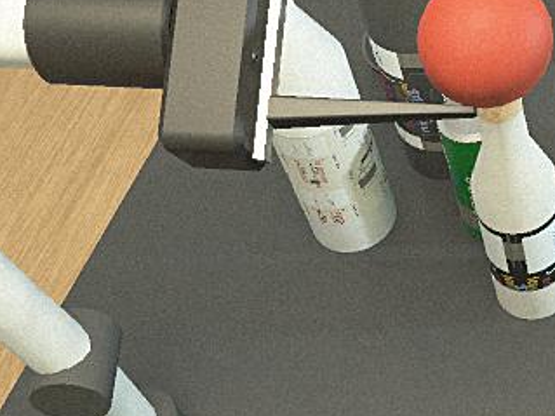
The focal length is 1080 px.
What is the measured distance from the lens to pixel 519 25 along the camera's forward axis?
0.472 metres

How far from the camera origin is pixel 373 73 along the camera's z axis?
104.2cm

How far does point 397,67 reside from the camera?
0.840 meters

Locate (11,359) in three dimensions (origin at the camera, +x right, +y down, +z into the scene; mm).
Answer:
(-463, 265, 1942)

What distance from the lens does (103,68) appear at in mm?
536

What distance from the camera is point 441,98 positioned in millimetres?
857

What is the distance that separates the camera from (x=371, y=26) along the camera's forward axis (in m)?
0.825

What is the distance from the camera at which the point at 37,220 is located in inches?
83.98

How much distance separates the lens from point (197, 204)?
1.005 meters

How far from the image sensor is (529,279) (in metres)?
0.786
